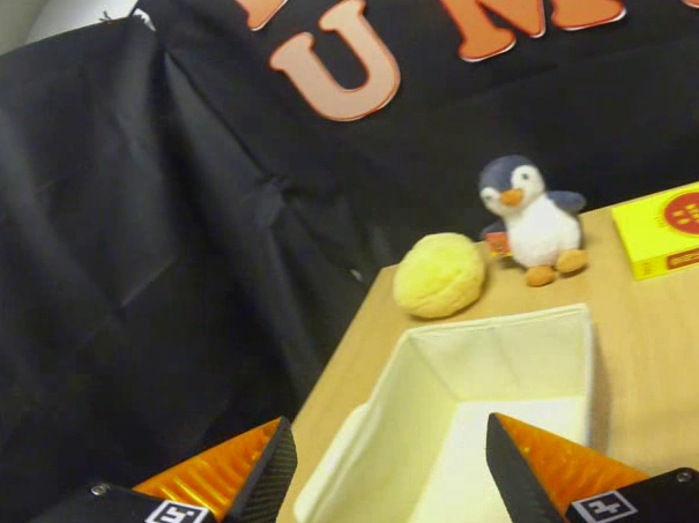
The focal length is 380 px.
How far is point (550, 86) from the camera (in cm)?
61.0
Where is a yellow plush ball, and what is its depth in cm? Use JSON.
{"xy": [439, 275], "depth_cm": 59.7}
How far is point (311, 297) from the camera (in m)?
1.099
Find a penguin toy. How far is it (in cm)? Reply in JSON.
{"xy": [536, 219], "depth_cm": 54.9}
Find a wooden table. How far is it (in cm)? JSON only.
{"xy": [673, 334], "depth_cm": 35.6}
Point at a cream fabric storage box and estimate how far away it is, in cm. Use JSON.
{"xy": [512, 348], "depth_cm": 34.2}
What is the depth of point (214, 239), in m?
0.994
